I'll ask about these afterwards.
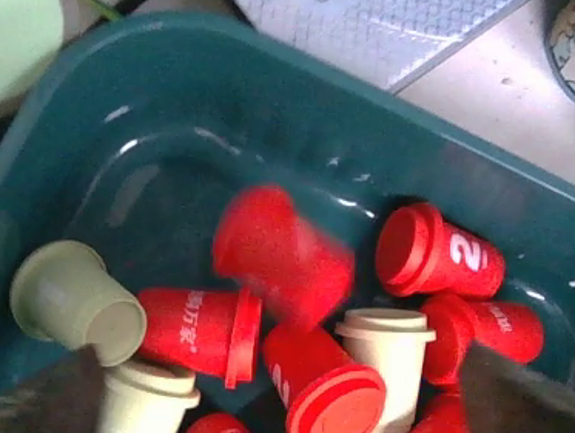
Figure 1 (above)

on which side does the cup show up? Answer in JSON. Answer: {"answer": "left"}
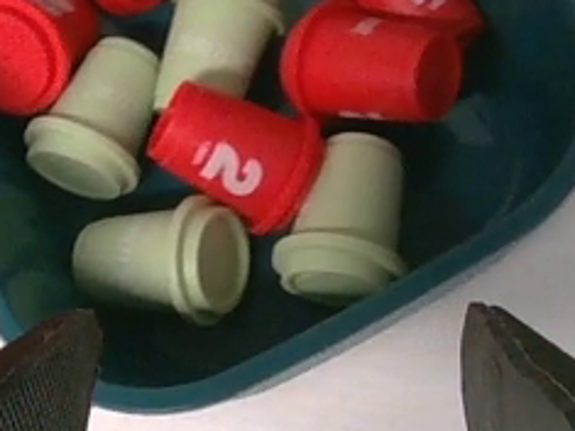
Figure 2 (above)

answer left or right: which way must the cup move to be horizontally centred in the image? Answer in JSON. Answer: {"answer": "right"}
